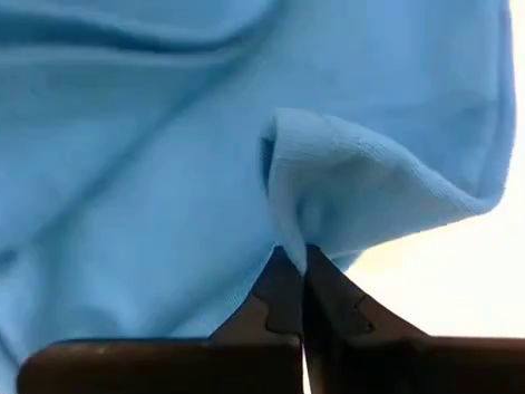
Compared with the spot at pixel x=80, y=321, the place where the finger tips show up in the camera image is higher.
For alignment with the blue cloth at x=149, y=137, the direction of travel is left.
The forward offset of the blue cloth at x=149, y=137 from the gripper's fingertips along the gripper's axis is 1.1 in.
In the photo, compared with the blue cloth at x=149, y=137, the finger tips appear lower.
